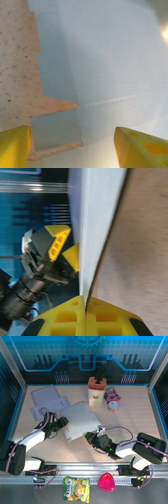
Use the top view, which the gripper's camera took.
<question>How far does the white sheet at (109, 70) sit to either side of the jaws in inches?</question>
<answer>Right 2 in.</answer>
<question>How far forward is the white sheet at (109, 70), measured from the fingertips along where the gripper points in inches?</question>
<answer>6 in.</answer>
